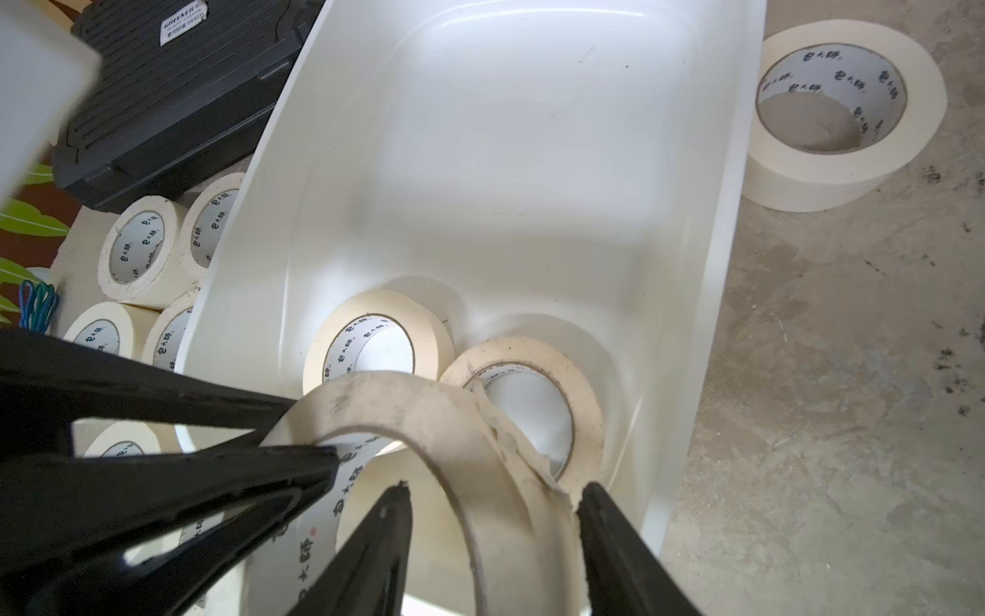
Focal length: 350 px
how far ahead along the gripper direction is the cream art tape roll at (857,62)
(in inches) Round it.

about 9 in

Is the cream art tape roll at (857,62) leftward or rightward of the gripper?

right

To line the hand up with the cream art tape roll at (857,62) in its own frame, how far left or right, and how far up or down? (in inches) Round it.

right by 10 in / up by 5 in

